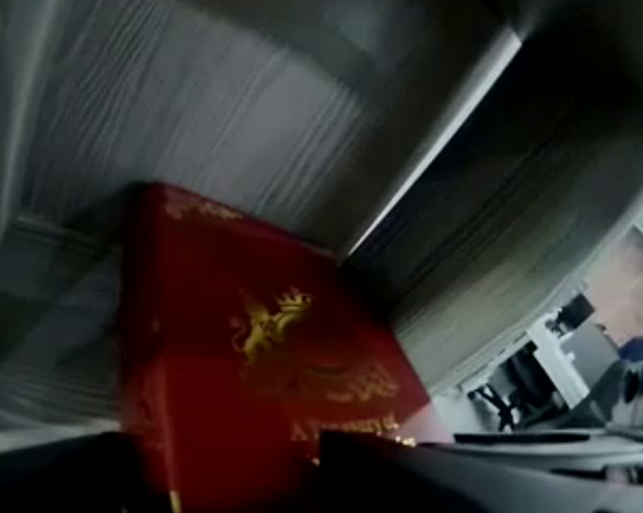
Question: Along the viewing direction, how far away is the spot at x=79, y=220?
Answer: ~15.5 centimeters

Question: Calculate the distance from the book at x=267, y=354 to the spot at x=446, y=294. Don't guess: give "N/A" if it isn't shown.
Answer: ~13.7 centimeters

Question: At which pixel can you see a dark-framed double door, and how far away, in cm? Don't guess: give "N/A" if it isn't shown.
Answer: N/A

